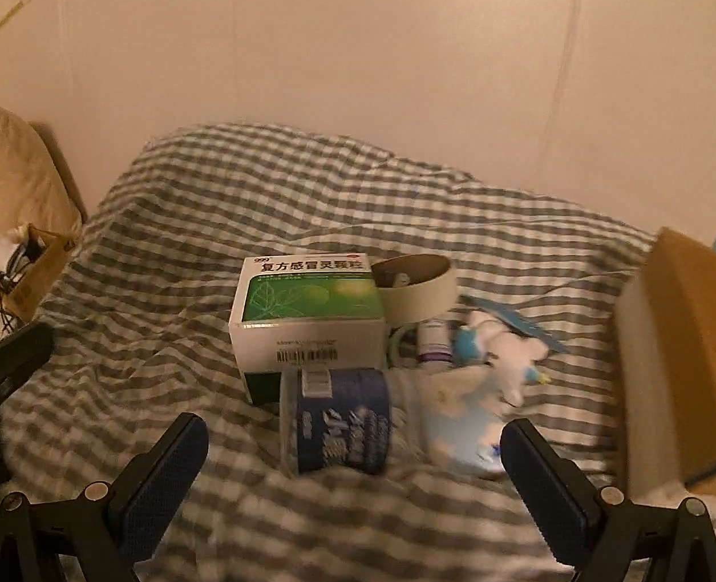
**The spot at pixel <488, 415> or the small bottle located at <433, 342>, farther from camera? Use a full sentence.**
Comparing the spot at pixel <488, 415> with the small bottle located at <433, 342>, the object at greater depth is the small bottle located at <433, 342>.

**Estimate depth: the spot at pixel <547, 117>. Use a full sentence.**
Along the camera's viewing axis, the spot at pixel <547, 117> is 321 millimeters out.

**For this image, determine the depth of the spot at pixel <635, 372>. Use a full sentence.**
The spot at pixel <635, 372> has a depth from the camera of 189 millimeters.

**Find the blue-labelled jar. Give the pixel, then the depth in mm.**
<339, 421>, 166 millimeters

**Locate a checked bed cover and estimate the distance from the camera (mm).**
<334, 550>, 126 millimeters

